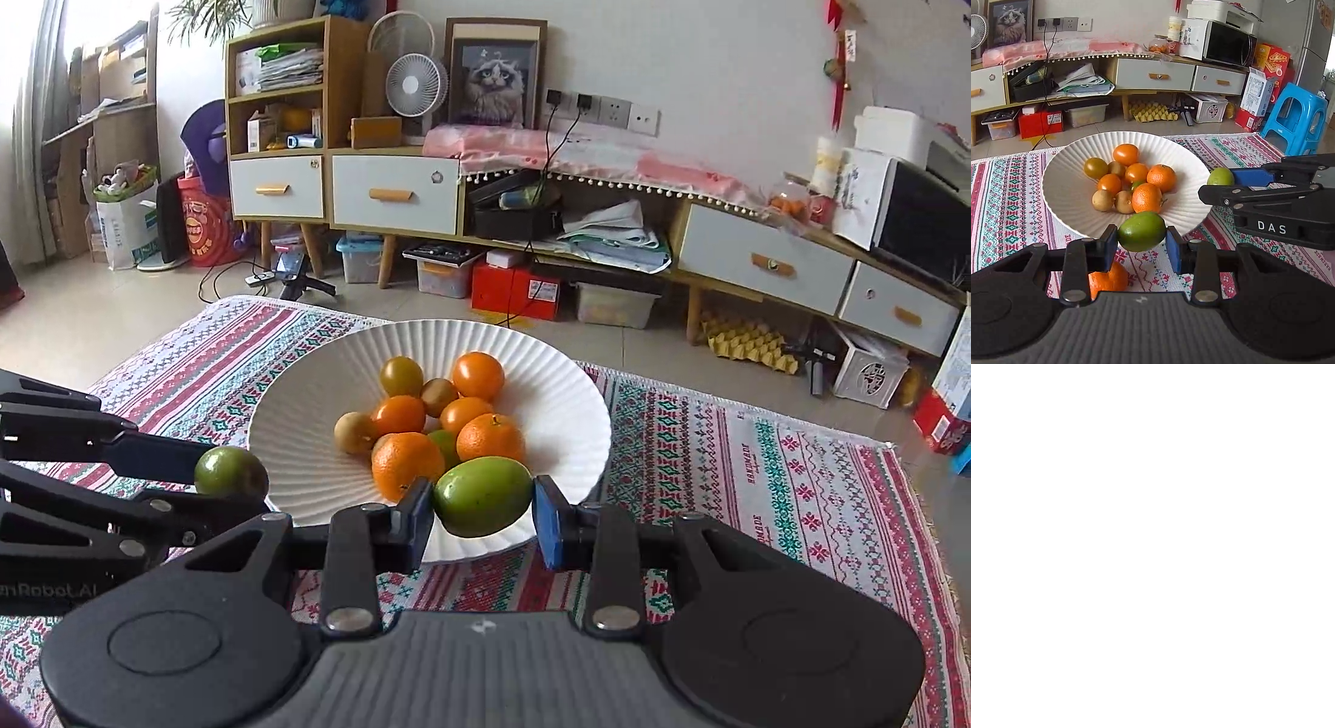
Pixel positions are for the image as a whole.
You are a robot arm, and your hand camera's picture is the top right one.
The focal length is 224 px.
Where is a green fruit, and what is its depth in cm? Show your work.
Pixel: (1142, 232)
Edges: (1122, 247), (1162, 218)
Size in pixels = √((1162 − 1122)² + (247 − 218)²) = 49 px
Physical size ≈ 3.3 cm
Distance from the camera = focal length × physical size ÷ size in pixels = 224 × 3.3 ÷ 49 = 15.1 cm
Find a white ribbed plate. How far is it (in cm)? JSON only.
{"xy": [1064, 189], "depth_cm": 25.4}
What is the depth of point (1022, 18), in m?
0.820
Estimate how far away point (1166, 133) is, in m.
1.214
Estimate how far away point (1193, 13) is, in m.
1.076
